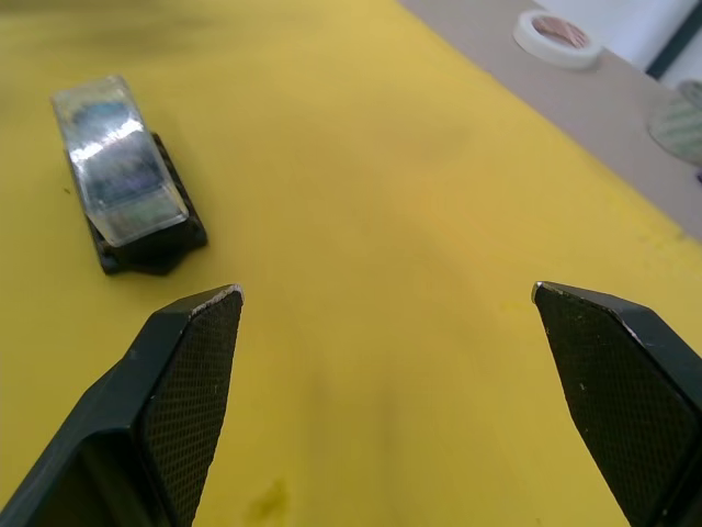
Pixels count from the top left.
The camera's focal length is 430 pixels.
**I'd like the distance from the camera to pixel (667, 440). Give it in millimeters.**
About 61 millimeters

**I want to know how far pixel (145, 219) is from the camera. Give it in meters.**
About 0.195 meters

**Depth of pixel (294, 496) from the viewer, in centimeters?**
About 16.3 centimeters

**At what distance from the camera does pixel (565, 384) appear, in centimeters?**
About 9.1 centimeters

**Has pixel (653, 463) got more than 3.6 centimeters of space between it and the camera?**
Yep

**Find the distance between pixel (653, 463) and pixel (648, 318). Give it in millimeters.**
About 23 millimeters

